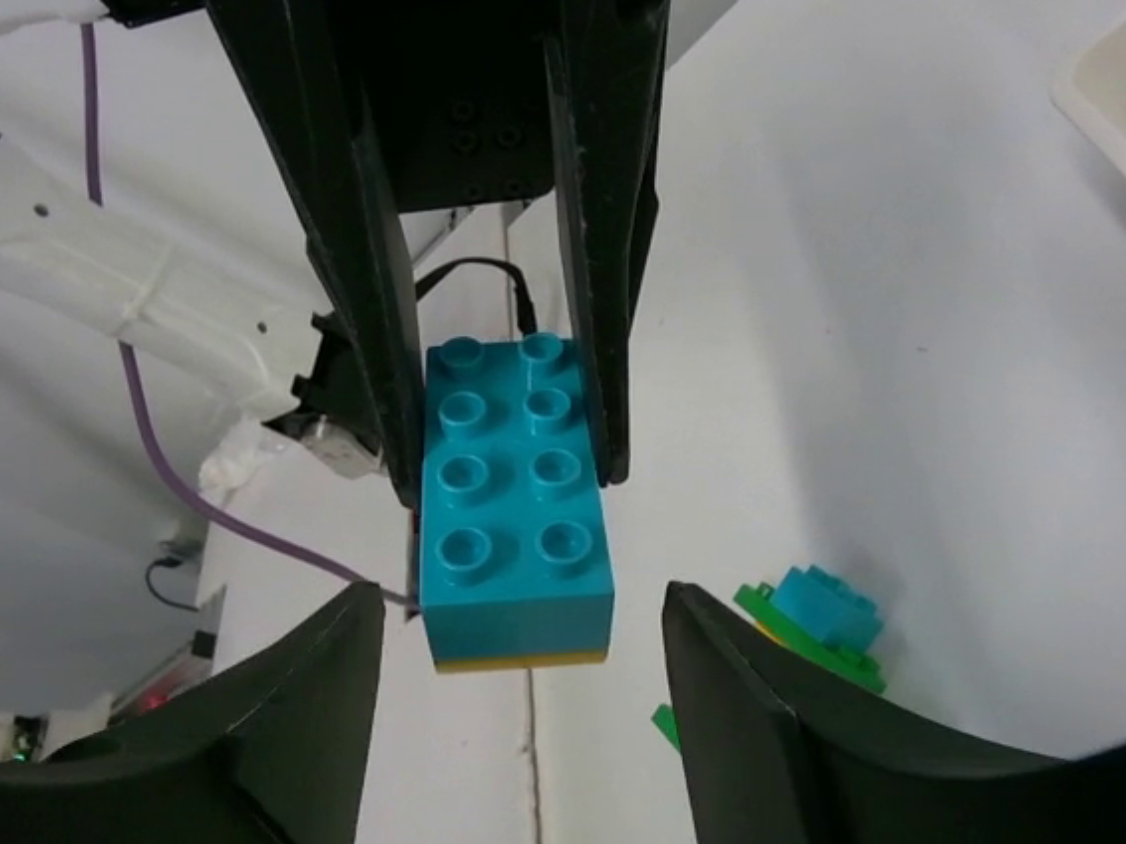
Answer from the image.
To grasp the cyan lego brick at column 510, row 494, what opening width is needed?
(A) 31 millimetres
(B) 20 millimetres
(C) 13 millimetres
(A) 31 millimetres
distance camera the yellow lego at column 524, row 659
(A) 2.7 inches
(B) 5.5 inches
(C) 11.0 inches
(B) 5.5 inches
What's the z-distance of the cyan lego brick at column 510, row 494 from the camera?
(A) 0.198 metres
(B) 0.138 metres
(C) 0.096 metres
(B) 0.138 metres
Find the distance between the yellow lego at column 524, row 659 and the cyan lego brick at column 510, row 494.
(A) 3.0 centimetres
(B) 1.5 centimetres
(A) 3.0 centimetres
